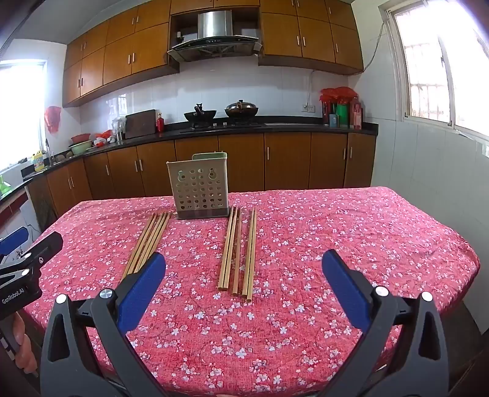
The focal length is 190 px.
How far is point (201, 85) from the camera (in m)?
1.741
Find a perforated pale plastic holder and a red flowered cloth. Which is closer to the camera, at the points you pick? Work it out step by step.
Perforated pale plastic holder: pixel (199, 180), depth ~ 39.5 cm
Red flowered cloth: pixel (201, 339), depth ~ 16.9 cm
Comparison: 16.9 < 39.5
Answer: red flowered cloth
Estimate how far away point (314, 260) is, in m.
0.286
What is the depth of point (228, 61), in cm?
164.4
